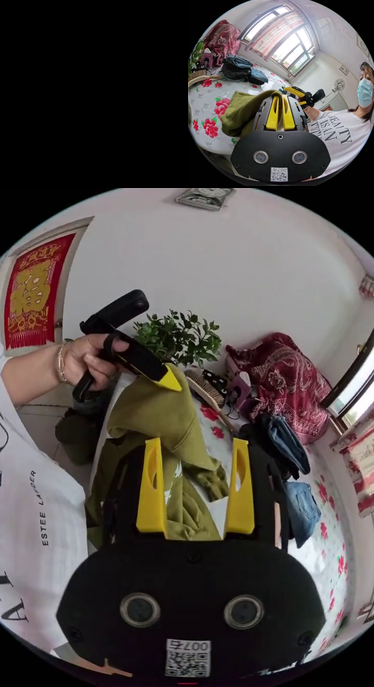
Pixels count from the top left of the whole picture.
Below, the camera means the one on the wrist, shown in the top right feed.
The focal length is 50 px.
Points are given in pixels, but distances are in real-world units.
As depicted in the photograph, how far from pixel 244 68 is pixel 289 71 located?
9.416ft

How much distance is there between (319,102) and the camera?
2.403 meters

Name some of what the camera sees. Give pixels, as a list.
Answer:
- white printed T-shirt (343, 139)

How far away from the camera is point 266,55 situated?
1.884m

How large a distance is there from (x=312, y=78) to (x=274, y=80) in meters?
2.239

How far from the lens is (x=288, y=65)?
3193mm

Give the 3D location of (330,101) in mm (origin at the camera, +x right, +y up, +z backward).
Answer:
(2423, -364, -2052)

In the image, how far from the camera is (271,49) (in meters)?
1.753

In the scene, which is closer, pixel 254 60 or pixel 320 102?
pixel 254 60

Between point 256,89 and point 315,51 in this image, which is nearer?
point 256,89

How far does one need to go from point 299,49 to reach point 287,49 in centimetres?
87.1

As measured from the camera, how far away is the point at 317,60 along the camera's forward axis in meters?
2.518

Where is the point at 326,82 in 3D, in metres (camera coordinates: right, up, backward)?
(2.348, 0.635, -2.185)

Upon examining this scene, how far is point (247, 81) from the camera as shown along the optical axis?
0.826 meters

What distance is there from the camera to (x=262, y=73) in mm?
1051

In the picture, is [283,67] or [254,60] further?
[283,67]

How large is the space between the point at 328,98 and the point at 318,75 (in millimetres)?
1373

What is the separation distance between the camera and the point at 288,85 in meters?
2.775
